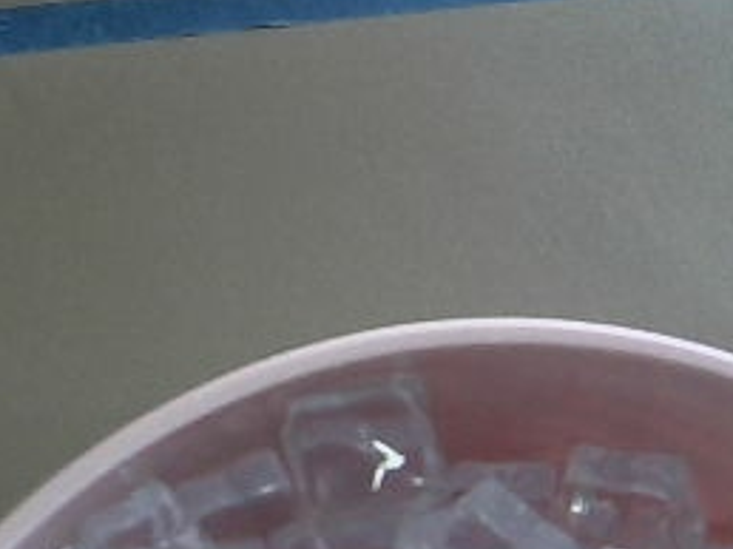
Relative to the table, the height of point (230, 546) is 5 cm.
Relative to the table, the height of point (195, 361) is 0 cm.
